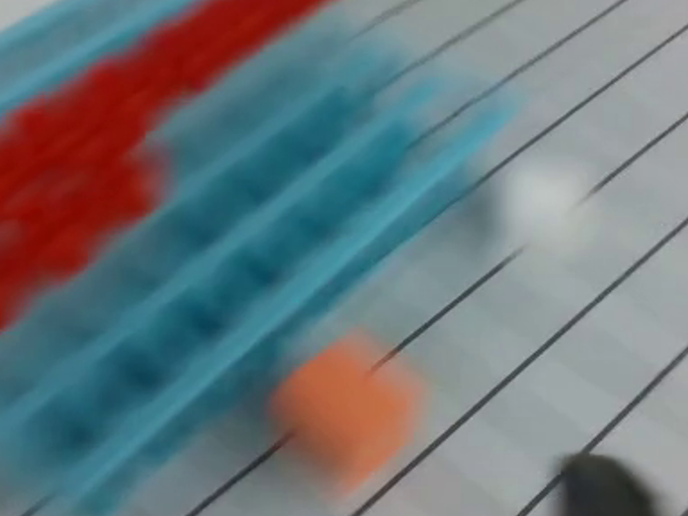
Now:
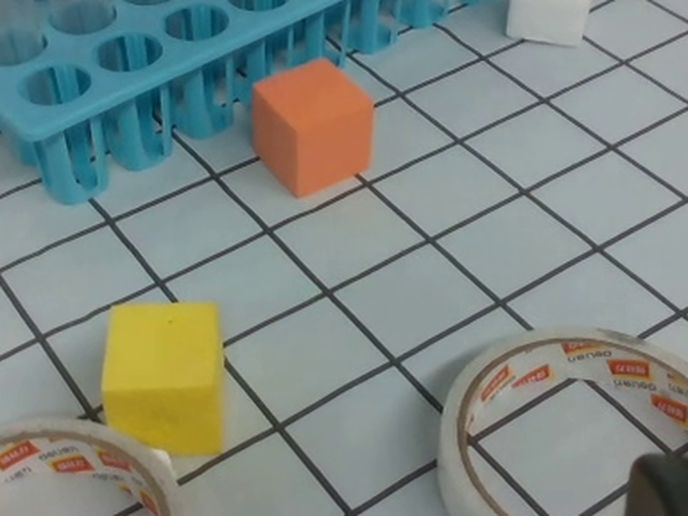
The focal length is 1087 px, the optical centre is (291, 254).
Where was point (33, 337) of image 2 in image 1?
out of view
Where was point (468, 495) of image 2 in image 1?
out of view
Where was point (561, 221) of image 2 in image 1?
hidden
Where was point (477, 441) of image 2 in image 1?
out of view
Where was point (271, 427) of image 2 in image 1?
out of view
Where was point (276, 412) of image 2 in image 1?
out of view
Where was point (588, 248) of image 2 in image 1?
out of view
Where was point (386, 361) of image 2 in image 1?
out of view
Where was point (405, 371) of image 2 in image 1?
out of view
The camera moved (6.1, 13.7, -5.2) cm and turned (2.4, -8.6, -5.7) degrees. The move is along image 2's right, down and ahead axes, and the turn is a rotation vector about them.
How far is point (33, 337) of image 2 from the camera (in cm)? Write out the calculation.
Same point in image 1: out of view, so can't triangulate
Depth by eye ~ 37.7 cm
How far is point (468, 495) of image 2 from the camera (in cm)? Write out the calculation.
Same point in image 1: out of view, so can't triangulate
Depth by eye ~ 31.1 cm
